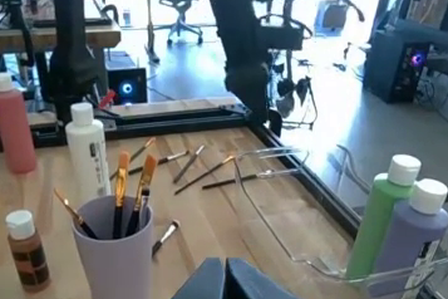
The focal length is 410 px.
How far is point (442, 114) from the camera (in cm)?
316.0
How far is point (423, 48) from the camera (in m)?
3.118
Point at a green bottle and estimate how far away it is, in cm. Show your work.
Location: (392, 186)
Edges: (359, 278), (403, 154)
Size in pixels = √((403 - 359)² + (278 - 154)²) = 132 px
Physical size ≈ 14.4 cm
Distance from the camera = focal length × physical size / size in pixels = 410 × 14.4 / 132 = 44.7 cm
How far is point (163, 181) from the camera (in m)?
0.688
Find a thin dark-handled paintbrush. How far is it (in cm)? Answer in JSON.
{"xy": [149, 166], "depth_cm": 38.9}
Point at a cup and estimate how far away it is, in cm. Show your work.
Location: (116, 258)
Edges: (82, 262), (151, 262)
Size in pixels = 151 - 82 = 69 px
Physical size ≈ 6.5 cm
Distance from the camera = focal length × physical size / size in pixels = 410 × 6.5 / 69 = 38.6 cm
